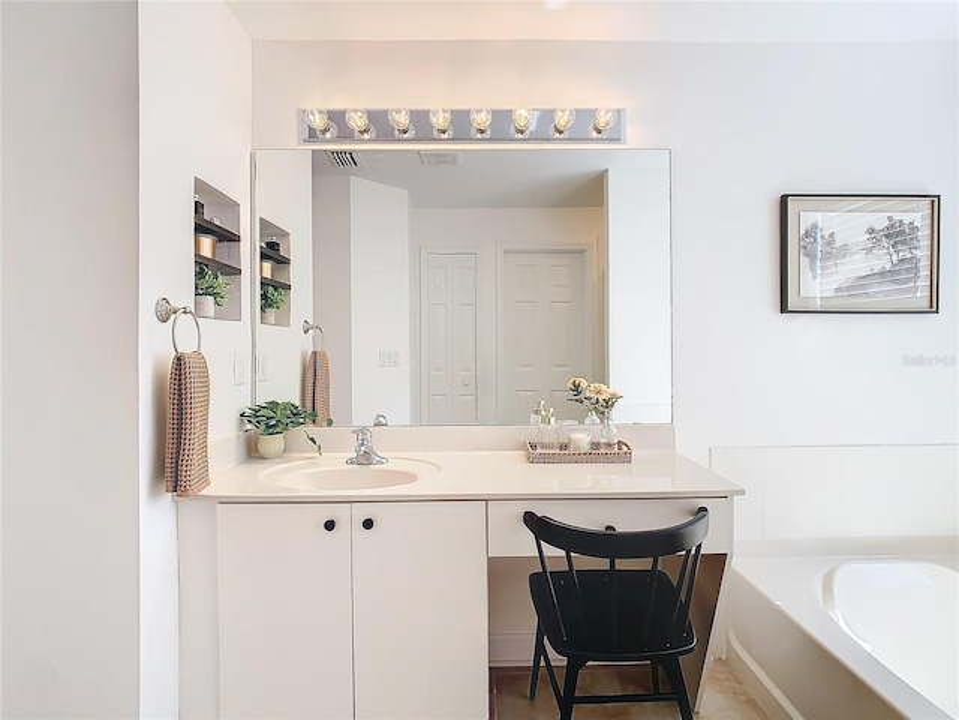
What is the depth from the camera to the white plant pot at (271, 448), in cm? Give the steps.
Opposite edges: (256, 446), (285, 446)
Actual size parallel to the image plane ≈ 9.7 cm
Size in the image = 285 − 256 = 29 px
Focal length ≈ 580 px
Distance = focal length × actual size ÷ size in the image = 580 × 9.7 ÷ 29 = 194.0 cm
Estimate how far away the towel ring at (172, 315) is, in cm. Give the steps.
Opposite edges: (167, 298), (195, 351)
Actual size parallel to the image plane ≈ 15.4 cm
Size in the image = √((195 − 167)² + (351 − 298)²) = 60 px
Distance = focal length × actual size ÷ size in the image = 580 × 15.4 ÷ 60 = 148.9 cm
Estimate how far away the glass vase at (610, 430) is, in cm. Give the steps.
Opposite edges: (609, 411), (608, 450)
Actual size parallel to the image plane ≈ 13.4 cm
Size in the image = √((609 − 608)² + (450 − 411)²) = 39 px
Distance = focal length × actual size ÷ size in the image = 580 × 13.4 ÷ 39 = 199.3 cm
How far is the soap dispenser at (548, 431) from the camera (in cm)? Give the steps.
Opposite edges: (545, 407), (547, 450)
Actual size parallel to the image plane ≈ 15.1 cm
Size in the image = √((547 − 545)² + (450 − 407)²) = 43 px
Distance = focal length × actual size ÷ size in the image = 580 × 15.1 ÷ 43 = 203.7 cm
